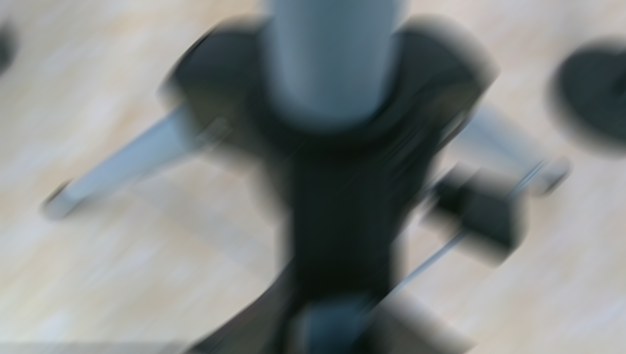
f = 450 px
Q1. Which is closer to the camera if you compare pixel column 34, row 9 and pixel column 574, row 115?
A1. pixel column 574, row 115

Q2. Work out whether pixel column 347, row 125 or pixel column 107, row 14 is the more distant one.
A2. pixel column 107, row 14

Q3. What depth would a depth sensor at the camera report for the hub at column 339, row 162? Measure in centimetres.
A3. 9.4

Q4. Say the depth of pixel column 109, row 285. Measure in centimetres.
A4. 32.3

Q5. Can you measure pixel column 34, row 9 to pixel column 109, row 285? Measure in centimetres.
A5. 29.9

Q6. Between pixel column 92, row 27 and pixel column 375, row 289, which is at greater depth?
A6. pixel column 92, row 27

